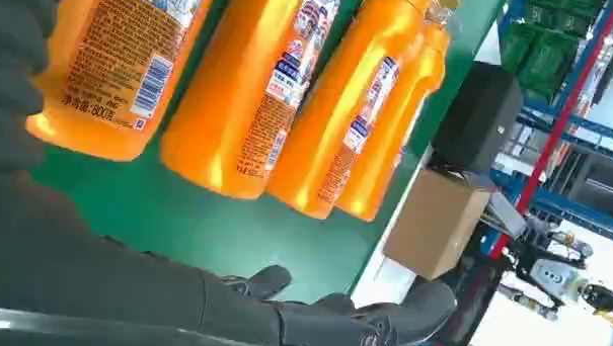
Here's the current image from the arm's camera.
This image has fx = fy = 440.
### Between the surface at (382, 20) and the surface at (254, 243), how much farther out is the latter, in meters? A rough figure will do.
0.08m

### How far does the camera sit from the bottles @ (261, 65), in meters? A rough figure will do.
0.32m

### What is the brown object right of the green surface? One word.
Box

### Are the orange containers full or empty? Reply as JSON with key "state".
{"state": "full"}

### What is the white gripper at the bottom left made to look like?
The gripper at the bottom left is black or dark grey, not white, and looks like a hand with fingers.

